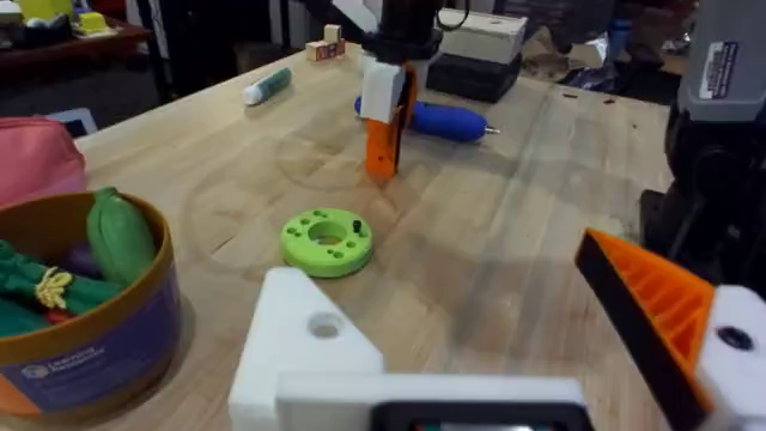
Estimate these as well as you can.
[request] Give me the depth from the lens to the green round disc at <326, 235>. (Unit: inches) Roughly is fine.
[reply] 17 in.
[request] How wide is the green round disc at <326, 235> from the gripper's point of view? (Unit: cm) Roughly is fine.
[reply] The green round disc at <326, 235>: about 8 cm.
